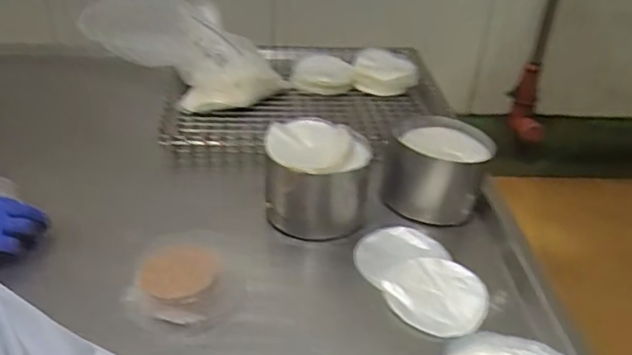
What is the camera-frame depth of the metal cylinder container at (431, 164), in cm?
81.3
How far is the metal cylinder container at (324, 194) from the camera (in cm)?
74.6
